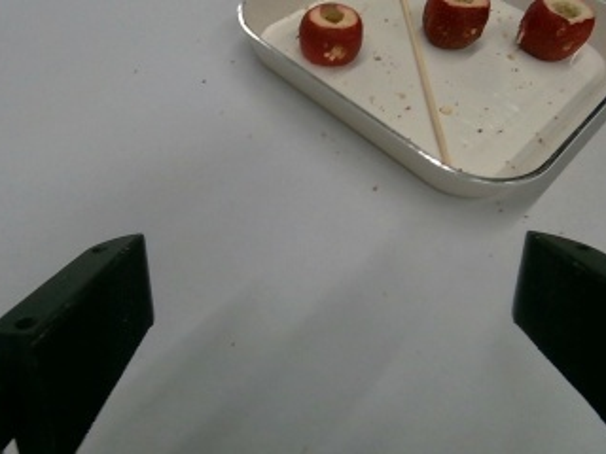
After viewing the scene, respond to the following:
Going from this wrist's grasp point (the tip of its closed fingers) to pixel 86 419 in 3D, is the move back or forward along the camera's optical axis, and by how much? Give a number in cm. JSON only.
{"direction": "back", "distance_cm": 4.6}

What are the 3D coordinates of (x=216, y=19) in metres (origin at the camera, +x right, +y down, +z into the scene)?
(-0.044, -0.107, 0.208)

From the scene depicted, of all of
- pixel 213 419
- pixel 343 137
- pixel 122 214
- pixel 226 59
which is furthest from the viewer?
pixel 226 59

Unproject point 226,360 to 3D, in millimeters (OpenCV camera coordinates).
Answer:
(-23, 40, 120)

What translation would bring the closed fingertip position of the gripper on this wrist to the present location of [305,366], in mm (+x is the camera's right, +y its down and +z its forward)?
(-6, 35, 8)

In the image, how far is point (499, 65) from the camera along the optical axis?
0.653ft

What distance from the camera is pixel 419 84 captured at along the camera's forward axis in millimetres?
187

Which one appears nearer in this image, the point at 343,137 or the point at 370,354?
the point at 370,354

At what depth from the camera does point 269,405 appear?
11.5cm

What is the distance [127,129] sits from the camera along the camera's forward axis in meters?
0.165

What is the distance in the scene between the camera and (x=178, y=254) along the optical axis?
137mm

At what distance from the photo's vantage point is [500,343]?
12.9cm

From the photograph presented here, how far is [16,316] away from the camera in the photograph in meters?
0.058

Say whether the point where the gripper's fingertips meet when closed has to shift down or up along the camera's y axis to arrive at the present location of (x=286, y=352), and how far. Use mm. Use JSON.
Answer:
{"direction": "down", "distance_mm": 31}

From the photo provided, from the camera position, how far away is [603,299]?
0.071m

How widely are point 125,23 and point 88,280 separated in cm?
18.3

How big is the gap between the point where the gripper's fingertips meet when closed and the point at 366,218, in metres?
0.042

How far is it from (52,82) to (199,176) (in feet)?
0.288

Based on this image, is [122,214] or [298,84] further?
[298,84]

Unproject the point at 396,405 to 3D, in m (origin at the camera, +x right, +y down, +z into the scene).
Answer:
(0.027, 0.051, 0.117)

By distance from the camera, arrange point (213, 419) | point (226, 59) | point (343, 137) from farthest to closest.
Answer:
point (226, 59) → point (343, 137) → point (213, 419)

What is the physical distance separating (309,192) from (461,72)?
10.0 centimetres

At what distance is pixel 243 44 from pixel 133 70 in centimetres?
5.4

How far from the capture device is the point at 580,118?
183 millimetres

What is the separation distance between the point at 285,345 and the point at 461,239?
0.074m

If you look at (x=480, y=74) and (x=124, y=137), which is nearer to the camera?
(x=124, y=137)

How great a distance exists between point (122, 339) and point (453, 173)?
11.3cm
